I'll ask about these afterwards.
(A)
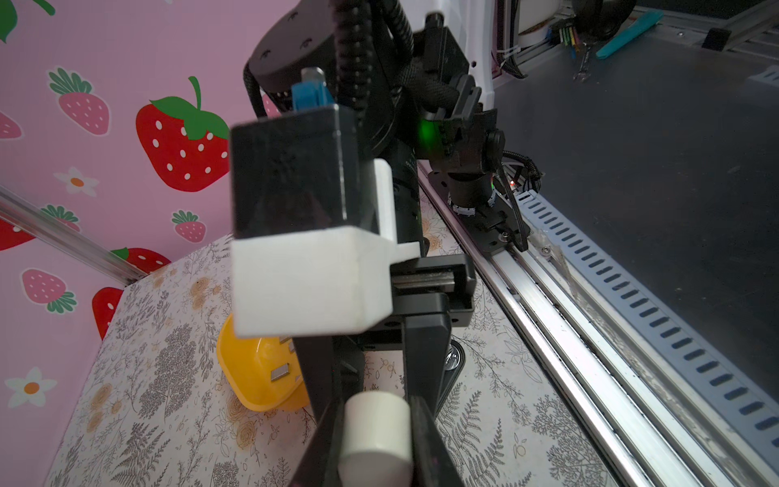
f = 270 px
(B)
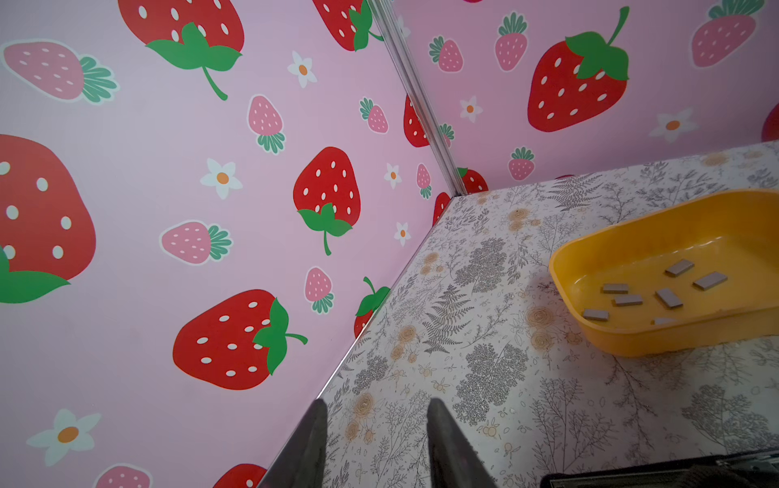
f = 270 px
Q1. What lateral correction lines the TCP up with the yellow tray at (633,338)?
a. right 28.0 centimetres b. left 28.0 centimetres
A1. a

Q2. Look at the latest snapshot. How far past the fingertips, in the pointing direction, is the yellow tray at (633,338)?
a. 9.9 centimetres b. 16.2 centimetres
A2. b

